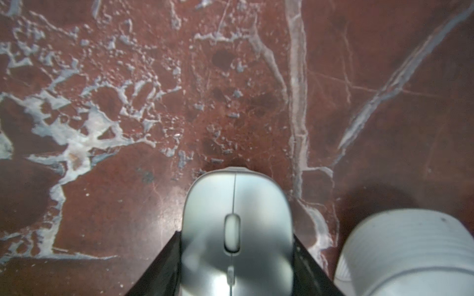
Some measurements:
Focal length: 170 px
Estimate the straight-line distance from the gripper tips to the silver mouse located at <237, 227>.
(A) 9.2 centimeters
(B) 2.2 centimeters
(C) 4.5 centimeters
B
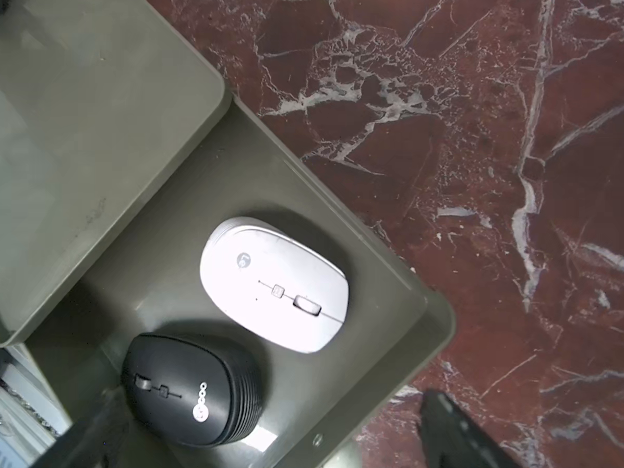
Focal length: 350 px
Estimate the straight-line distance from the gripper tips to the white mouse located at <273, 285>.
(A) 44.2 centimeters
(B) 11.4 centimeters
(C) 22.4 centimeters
B
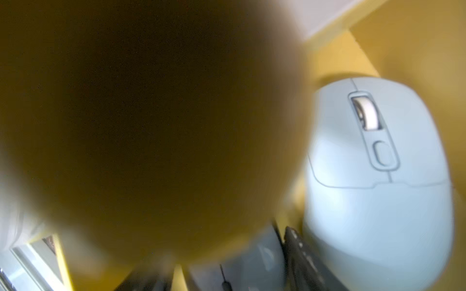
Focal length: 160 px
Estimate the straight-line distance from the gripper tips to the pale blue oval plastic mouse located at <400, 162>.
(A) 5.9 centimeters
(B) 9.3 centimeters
B
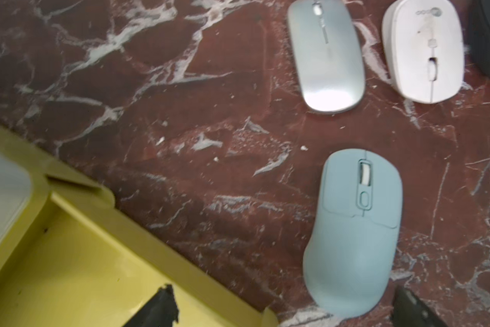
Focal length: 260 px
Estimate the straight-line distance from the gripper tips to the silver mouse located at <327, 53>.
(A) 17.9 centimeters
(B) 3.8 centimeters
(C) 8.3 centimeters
A
